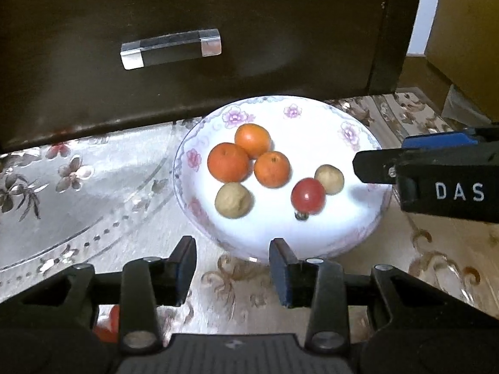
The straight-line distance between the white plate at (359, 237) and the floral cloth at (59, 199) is 26 cm.
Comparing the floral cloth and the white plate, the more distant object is the floral cloth.
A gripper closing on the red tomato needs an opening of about 3 cm.
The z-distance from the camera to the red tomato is 24 cm.
